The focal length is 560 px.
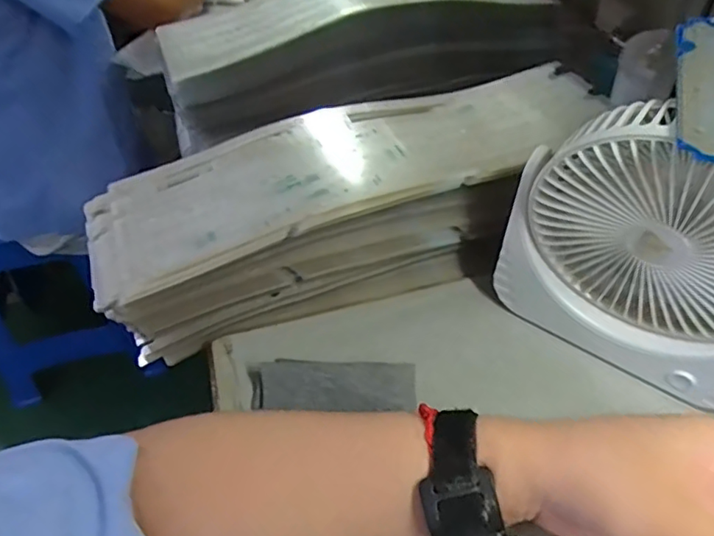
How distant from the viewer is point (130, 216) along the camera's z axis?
0.439 metres

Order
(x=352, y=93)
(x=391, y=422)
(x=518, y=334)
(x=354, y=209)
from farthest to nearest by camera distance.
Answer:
(x=352, y=93)
(x=518, y=334)
(x=354, y=209)
(x=391, y=422)

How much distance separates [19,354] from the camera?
1.375 metres

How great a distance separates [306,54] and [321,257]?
0.219 meters

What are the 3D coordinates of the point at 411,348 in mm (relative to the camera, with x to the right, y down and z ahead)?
(43, 64, 443)

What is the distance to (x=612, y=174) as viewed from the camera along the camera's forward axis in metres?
0.332

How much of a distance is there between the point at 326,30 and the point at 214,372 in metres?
0.335

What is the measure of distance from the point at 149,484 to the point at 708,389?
0.365m

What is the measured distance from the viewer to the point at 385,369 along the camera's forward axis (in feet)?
1.394

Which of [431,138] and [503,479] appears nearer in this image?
[503,479]

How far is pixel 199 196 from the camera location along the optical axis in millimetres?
438

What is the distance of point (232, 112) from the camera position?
56.3 centimetres

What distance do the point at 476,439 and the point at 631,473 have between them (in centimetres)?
7.0

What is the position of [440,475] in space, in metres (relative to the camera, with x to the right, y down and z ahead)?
(0.041, 0.101, 0.275)

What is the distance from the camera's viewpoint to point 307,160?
0.448 m

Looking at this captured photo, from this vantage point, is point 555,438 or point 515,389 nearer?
point 555,438

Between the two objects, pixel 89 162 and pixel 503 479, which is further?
pixel 89 162

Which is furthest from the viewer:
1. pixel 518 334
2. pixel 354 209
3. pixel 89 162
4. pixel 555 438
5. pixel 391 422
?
pixel 89 162

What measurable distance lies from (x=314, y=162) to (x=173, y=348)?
7.48 inches

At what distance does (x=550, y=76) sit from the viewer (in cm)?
54.1

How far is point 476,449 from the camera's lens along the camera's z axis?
276 millimetres

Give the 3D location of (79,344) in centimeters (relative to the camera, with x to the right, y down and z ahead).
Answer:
(-66.5, 18.3, 135.0)

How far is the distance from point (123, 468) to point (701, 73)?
0.388 metres
